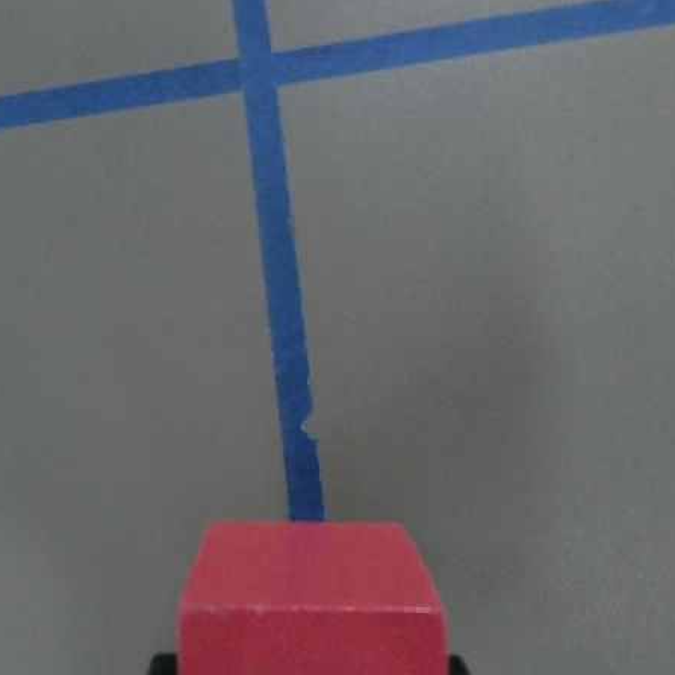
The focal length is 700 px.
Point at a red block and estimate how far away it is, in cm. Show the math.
Pixel: (282, 598)
Opposite edges: (182, 598), (439, 598)
Size in the image = 439 - 182 = 257 px
Real size ≈ 4.8 cm
Depth = focal length × real size / size in the image = 700 × 4.8 / 257 = 13.1 cm
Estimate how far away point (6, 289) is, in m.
0.211
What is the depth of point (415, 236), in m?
0.198
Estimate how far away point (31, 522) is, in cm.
20.8
